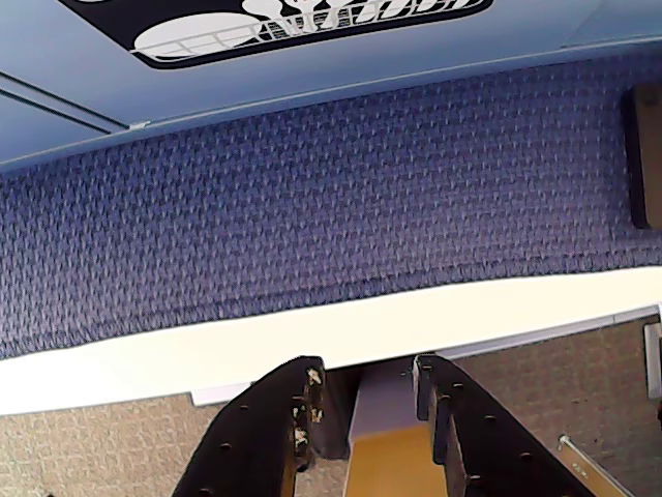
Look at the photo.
The spot at <162, 436> and the spot at <465, 89>: which one is nearer to the camera? Answer in a sentence. The spot at <465, 89> is closer to the camera.
Say the depth of the spot at <615, 113>. Tell me briefly. 29.4cm from the camera.
distance from camera to the spot at <197, 240>? Tell me briefly. Looks like 30.4cm.
